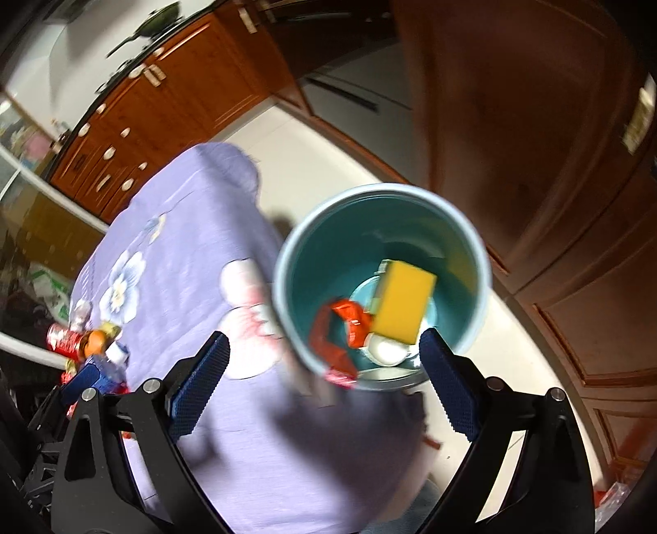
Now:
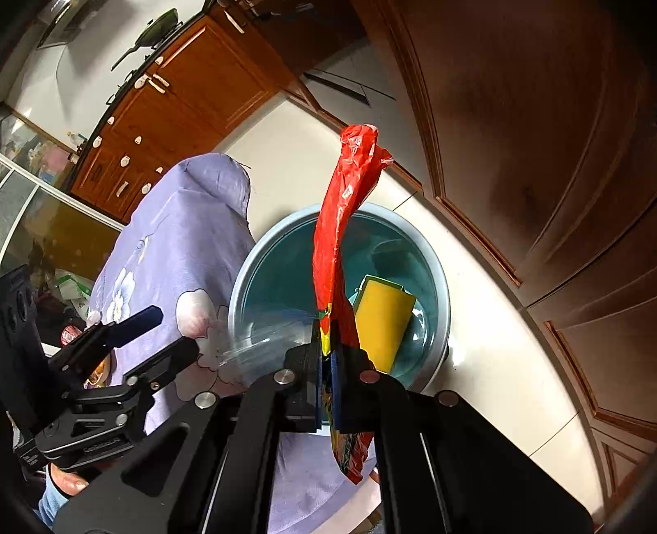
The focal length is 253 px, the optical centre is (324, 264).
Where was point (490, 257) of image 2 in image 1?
hidden
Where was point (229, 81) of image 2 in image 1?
[222, 82]
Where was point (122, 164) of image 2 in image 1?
[106, 157]
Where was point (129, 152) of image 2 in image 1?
[115, 143]
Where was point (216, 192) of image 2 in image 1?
[230, 179]
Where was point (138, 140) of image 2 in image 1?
[125, 132]
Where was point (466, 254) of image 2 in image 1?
hidden
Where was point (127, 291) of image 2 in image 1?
[134, 272]
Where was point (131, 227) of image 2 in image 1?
[132, 211]
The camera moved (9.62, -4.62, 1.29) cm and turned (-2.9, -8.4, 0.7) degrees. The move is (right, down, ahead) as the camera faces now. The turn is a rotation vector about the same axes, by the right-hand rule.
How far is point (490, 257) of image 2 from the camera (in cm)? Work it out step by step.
Same point in image 1: hidden, so can't triangulate
Depth by eye ≈ 43.9 cm
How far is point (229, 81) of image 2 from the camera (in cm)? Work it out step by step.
Same point in image 1: (222, 82)
Lens distortion: too large to triangulate
Depth by eye ≈ 99.2 cm
